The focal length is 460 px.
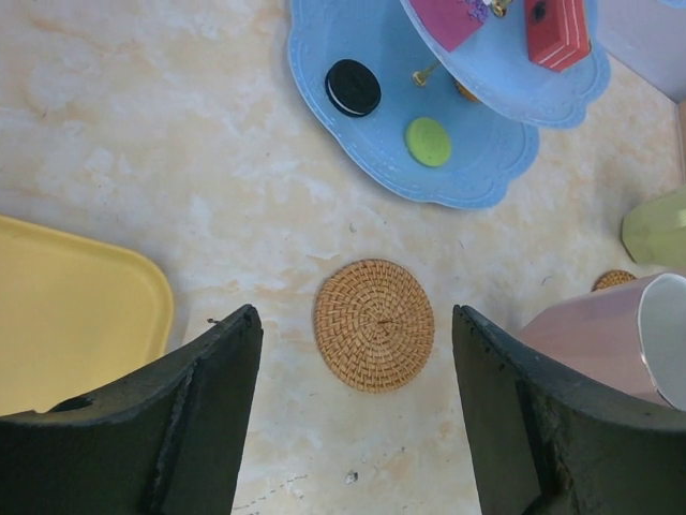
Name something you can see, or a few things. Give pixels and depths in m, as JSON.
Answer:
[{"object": "stand", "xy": [382, 150], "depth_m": 0.379}, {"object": "red cake slice", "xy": [555, 30], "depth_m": 0.318}, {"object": "green cookie", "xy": [428, 141], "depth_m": 0.393}, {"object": "black cookie", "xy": [353, 87], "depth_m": 0.368}]

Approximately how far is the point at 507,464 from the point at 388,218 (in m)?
0.287

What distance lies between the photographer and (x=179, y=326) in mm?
286

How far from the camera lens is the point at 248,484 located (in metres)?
0.283

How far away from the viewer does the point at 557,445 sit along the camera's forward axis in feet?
0.231

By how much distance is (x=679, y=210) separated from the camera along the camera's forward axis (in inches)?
17.08

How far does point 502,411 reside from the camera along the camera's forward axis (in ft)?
0.319

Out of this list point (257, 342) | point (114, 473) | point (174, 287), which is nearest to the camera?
point (114, 473)

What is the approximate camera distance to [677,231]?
43.8cm

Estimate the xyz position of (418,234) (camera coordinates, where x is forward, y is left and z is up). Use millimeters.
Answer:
(382, -62, 19)

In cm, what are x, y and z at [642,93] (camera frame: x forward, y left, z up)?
(59.9, -39.8, 21.7)

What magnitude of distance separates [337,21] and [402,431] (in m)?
0.332

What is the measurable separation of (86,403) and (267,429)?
234mm

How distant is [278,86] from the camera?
35.4 cm

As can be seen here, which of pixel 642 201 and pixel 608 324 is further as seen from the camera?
pixel 642 201

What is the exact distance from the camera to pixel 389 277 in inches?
13.99

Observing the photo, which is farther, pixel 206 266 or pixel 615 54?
pixel 615 54

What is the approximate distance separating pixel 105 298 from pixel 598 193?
492mm
